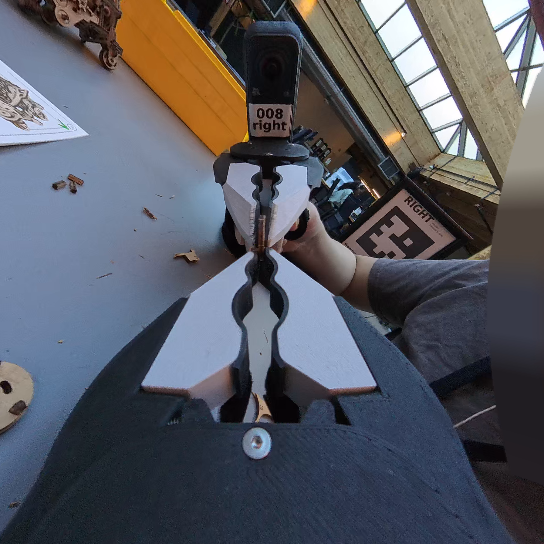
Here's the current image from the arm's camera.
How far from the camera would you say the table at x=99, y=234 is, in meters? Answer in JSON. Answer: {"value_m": 0.157}
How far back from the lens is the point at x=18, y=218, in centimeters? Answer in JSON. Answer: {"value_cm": 12.4}
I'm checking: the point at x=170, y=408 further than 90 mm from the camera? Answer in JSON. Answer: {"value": false}
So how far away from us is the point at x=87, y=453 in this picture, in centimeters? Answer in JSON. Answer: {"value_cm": 5.1}
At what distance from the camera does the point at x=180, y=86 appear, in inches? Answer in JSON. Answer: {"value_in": 15.7}
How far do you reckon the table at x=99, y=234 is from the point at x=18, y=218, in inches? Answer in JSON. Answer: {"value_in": 1.5}
